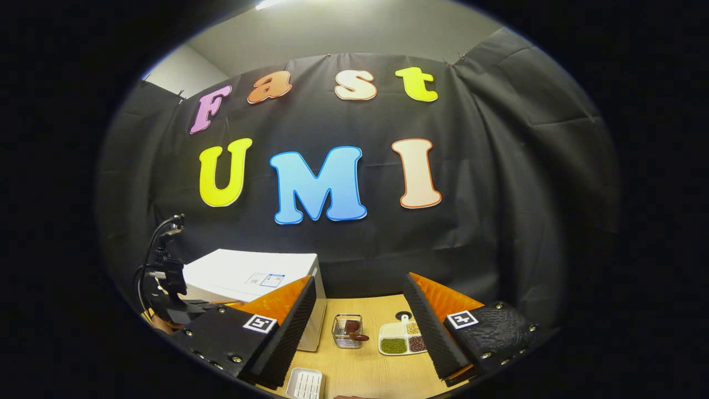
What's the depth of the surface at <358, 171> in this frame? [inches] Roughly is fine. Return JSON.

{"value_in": 25}

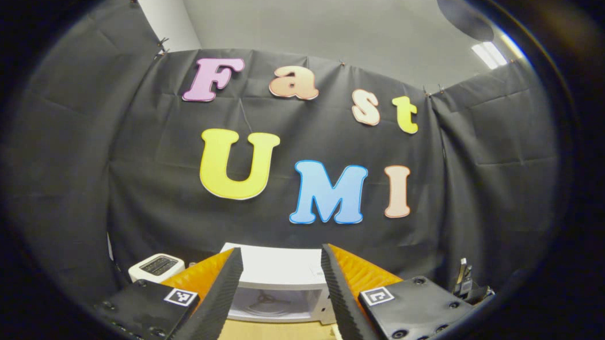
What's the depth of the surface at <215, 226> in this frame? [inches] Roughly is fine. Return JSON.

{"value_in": 27}

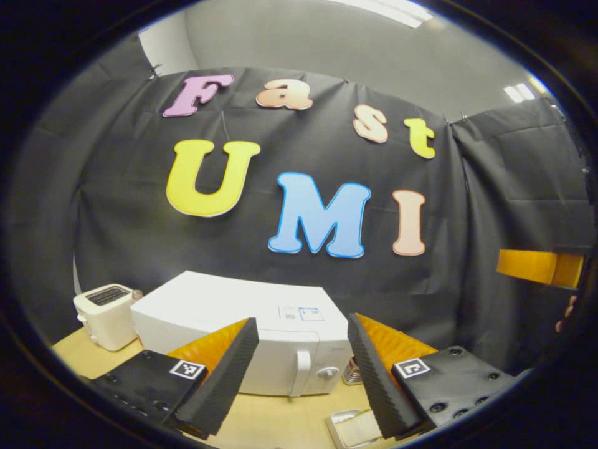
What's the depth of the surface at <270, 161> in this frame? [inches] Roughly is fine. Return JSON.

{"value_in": 28}

